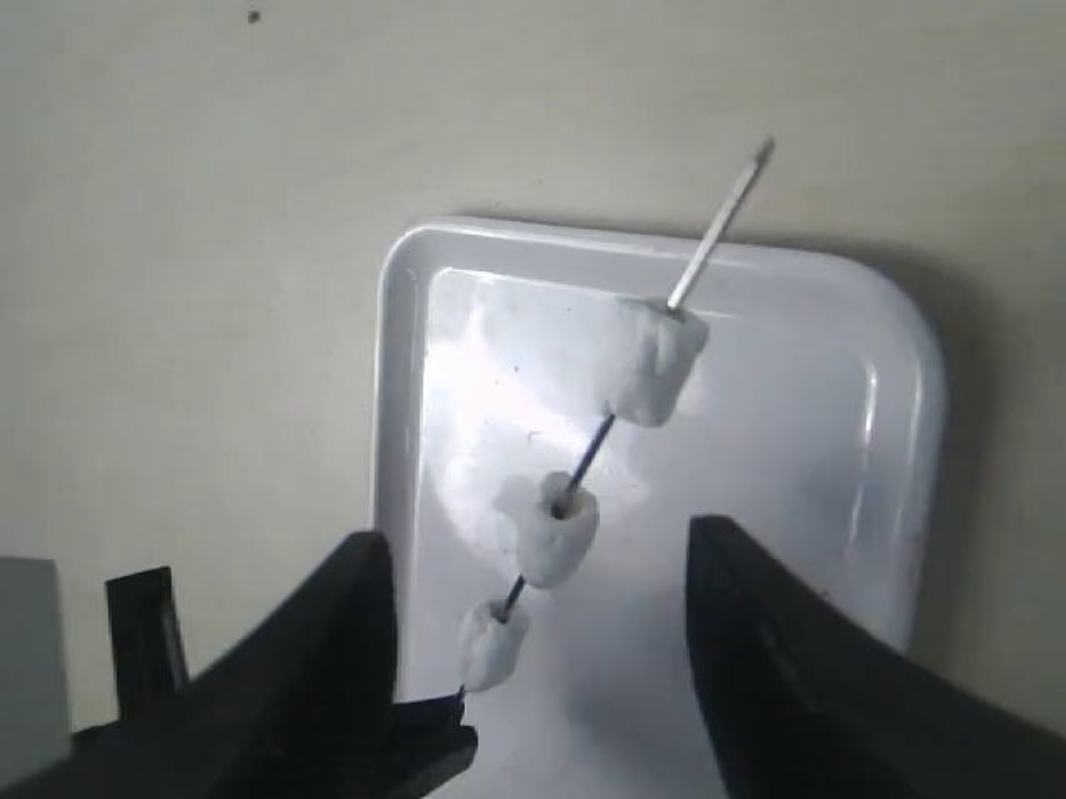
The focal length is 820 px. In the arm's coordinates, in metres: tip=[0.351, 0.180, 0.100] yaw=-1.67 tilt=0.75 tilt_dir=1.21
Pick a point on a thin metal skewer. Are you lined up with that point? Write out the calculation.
Thin metal skewer: pixel (757, 162)
Where the gripper would land if lowered vertically: (842, 444)
Error right in the image ≈ -0.030 m
Error up in the image ≈ 0.069 m
Image right, in the arm's axes = (cos(yaw), sin(yaw)) = (cos(-1.67), sin(-1.67)) = (-0.099, -0.995)
Image up, in the arm's axes = (-sin(yaw), cos(yaw)) = (0.995, -0.099)
Move = error right × image right + error up × image up = -0.030 × (-0.099, -0.995) + 0.069 × (0.995, -0.099) = (0.072, 0.023) m
Goal = tip + move = (0.351, 0.180) + (0.072, 0.023) = (0.423, 0.203) m
Length of the move = √(0.072² + 0.023²) = 0.076 m
Lined up (within 0.02 m)? 0.076 ≥ 0.02, so no
